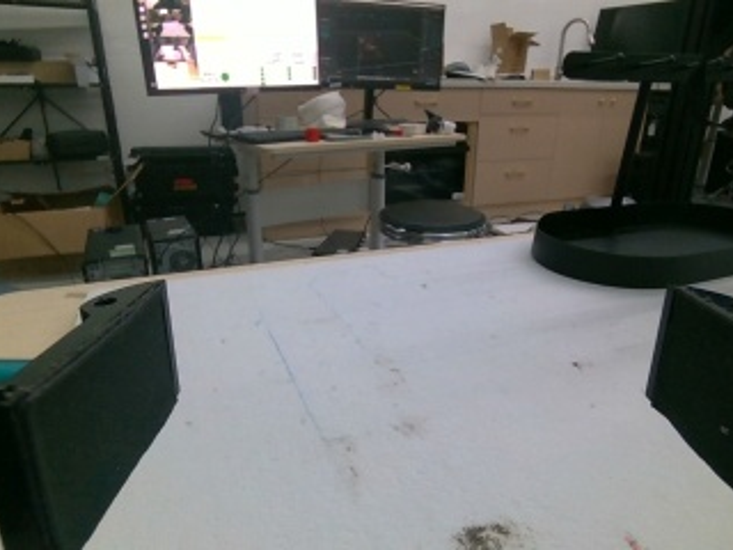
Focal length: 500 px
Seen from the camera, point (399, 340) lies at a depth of 0.34 m.
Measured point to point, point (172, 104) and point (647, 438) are 3.02 m apart.
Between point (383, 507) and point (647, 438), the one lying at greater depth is point (647, 438).
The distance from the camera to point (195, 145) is 2.90 m.
